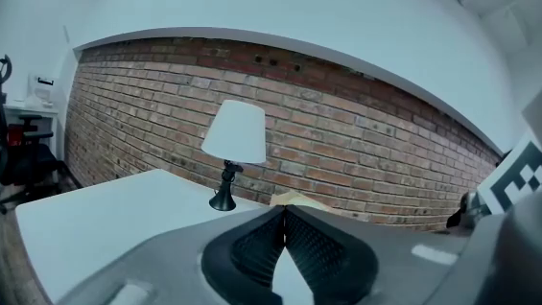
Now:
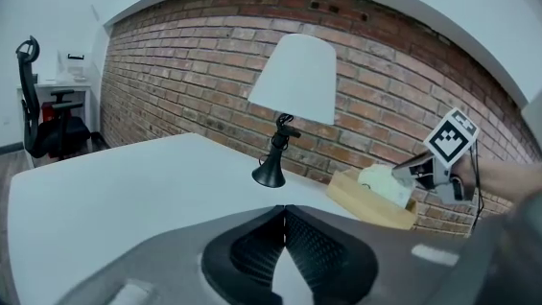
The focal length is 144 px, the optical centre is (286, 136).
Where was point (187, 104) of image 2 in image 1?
[153, 141]
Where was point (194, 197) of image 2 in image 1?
[167, 220]
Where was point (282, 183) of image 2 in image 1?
[233, 207]
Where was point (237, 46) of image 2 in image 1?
[195, 93]
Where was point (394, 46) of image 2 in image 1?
[321, 90]
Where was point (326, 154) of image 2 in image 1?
[271, 181]
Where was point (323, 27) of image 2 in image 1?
[264, 78]
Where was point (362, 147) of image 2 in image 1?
[299, 172]
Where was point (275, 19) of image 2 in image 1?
[226, 71]
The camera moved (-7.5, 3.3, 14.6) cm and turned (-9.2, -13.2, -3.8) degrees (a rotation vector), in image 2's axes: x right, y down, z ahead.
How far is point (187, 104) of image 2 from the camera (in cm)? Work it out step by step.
Match in image 1: (153, 141)
Lens distortion: too large to triangulate
Estimated depth ≈ 63.1 cm
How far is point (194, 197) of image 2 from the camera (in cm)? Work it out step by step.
Match in image 1: (167, 220)
Lens distortion: too large to triangulate
Estimated depth ≈ 24.3 cm
